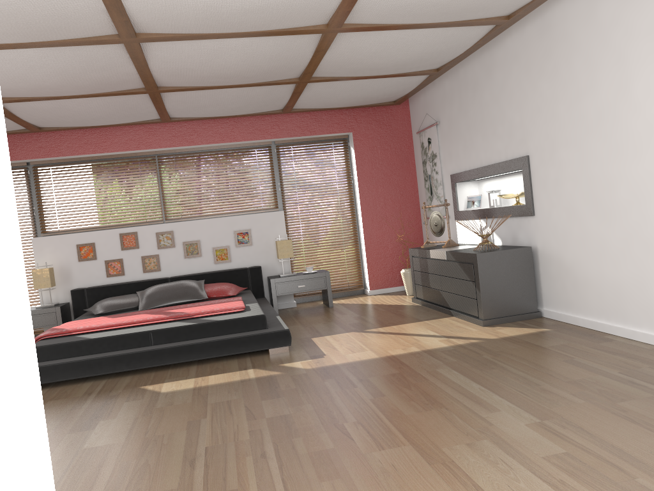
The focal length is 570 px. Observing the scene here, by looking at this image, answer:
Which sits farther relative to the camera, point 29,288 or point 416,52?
point 29,288

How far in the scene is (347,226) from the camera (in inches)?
293

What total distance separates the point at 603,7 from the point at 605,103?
23.9 inches

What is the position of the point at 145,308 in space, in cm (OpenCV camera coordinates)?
(-187, 65, 585)

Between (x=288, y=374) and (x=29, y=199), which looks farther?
(x=29, y=199)

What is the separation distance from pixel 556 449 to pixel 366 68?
3.75 metres

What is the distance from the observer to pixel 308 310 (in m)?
6.64

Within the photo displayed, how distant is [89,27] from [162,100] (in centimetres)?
204

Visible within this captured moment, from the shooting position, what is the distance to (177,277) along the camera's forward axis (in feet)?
21.6

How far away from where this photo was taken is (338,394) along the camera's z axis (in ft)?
10.8

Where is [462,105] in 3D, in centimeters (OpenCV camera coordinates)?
(140, -145, 587)

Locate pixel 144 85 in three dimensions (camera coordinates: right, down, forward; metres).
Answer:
(-1.58, -1.39, 4.92)

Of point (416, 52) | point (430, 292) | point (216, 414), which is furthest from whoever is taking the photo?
point (430, 292)

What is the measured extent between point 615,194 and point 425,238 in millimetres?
3653

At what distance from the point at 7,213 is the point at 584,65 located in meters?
4.07

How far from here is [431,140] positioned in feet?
22.1

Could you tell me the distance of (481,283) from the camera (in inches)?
185

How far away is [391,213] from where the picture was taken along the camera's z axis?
735 cm

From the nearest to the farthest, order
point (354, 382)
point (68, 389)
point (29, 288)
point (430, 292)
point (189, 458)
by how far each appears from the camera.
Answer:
point (189, 458) → point (354, 382) → point (68, 389) → point (430, 292) → point (29, 288)

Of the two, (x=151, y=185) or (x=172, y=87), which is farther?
(x=151, y=185)

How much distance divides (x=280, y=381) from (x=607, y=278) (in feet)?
7.82

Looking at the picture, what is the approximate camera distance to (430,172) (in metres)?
6.90

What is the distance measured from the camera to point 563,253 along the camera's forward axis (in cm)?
444
